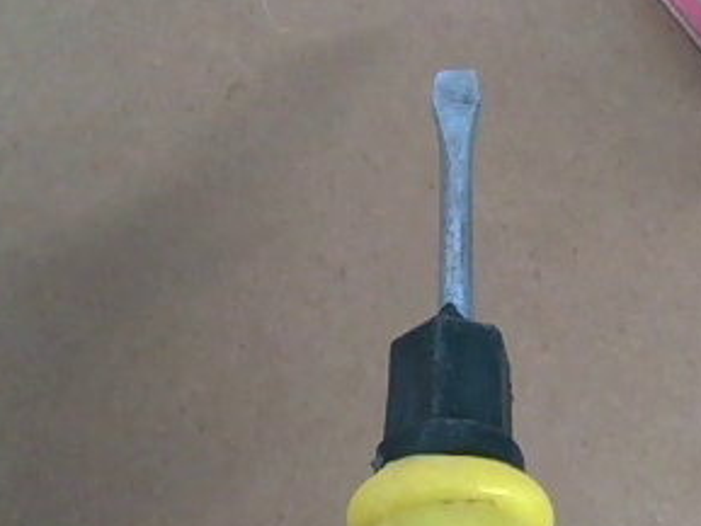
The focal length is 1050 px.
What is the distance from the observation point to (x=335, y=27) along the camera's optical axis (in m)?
0.18

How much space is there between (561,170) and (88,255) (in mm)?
78

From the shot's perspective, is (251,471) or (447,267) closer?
(447,267)

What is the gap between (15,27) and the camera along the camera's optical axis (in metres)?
0.17

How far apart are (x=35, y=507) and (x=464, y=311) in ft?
0.25

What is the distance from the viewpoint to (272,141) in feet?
0.56

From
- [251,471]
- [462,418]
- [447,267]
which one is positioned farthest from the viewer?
[251,471]

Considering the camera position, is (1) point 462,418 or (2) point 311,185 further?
(2) point 311,185

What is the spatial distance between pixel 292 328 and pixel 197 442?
0.02 metres

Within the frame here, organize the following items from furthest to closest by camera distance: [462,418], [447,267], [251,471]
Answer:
[251,471] > [447,267] > [462,418]

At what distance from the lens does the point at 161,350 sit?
0.526 ft

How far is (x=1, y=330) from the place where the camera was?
0.519ft

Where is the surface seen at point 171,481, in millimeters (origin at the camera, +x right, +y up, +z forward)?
(-26, -32, 155)

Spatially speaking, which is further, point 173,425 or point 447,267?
point 173,425

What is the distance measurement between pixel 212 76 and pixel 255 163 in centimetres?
1.6

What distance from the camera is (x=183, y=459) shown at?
15.6 centimetres

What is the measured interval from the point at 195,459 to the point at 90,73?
63 mm

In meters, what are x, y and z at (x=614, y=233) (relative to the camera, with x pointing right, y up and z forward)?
(0.045, 0.005, 0.175)

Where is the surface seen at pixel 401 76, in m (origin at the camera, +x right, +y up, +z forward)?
(0.009, 0.031, 0.177)

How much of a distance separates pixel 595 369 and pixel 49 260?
0.09m

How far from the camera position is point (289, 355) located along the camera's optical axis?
16.2cm

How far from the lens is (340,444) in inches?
6.30

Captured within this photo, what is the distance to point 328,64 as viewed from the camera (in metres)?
0.18
